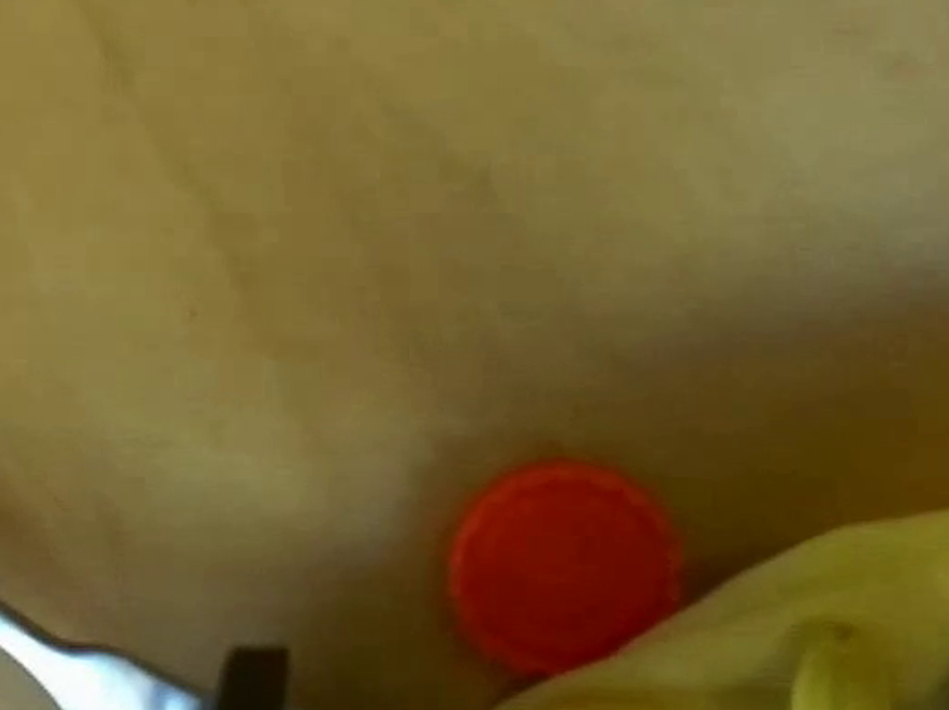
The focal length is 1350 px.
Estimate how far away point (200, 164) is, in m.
0.173
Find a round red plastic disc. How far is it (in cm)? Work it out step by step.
Pixel: (564, 573)
Edges: (454, 603), (669, 523)
Size in pixels = sqrt((669 - 454)**2 + (603 - 523)**2) = 229 px
True size ~ 3.1 cm
Distance from the camera = focal length * true size / size in pixels = 1350 * 3.1 / 229 = 18.3 cm
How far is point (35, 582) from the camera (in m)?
0.202
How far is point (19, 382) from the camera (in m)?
0.189
